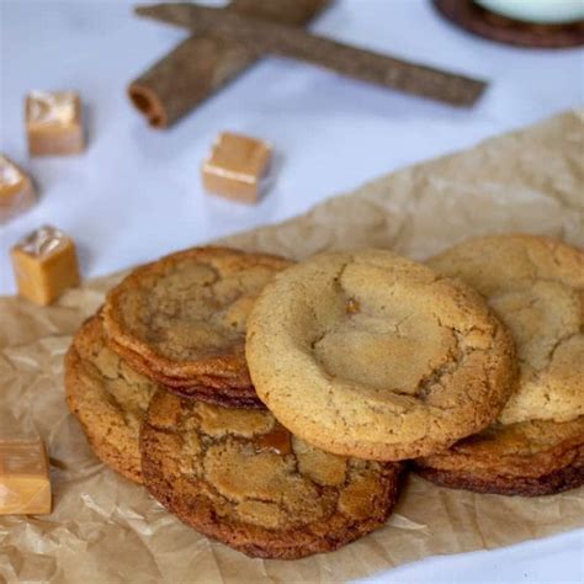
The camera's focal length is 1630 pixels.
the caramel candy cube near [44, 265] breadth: 2.3 cm
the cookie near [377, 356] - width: 8.2 cm
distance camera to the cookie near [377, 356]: 49.5 cm
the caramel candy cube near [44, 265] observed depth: 57.1 cm
